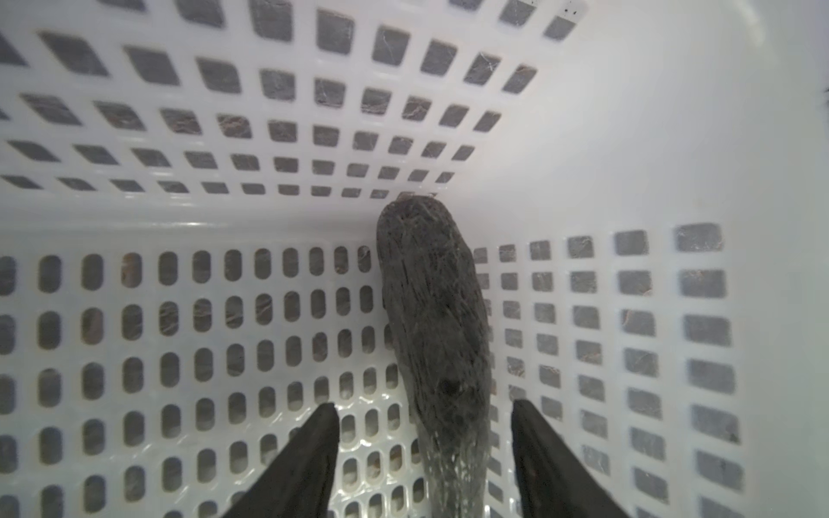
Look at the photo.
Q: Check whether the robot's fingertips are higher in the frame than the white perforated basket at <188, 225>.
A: no
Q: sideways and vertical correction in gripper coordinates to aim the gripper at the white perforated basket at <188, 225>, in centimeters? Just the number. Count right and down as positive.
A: (-7.6, -5.3)
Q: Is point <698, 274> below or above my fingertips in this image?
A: above
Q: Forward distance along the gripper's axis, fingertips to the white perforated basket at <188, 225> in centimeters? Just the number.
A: 3.1
